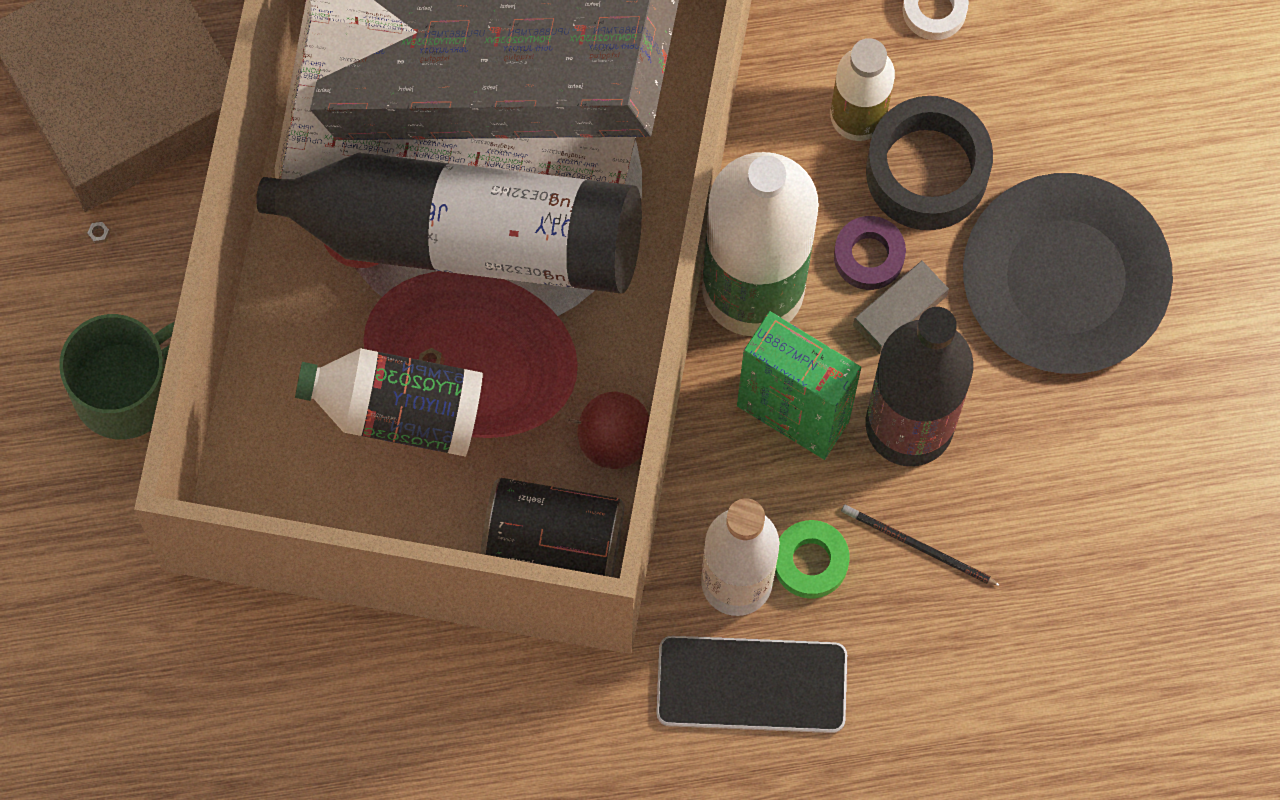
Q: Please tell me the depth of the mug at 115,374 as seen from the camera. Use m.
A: About 3.56 m
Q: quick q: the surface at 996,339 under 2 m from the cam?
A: No
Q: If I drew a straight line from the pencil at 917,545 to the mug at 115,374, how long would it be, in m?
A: About 0.69 m
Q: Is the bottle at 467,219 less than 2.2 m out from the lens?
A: No
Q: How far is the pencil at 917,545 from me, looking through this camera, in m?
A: About 3.53 m
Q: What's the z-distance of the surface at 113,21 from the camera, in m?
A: About 3.58 m
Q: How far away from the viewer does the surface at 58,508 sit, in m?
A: About 3.54 m
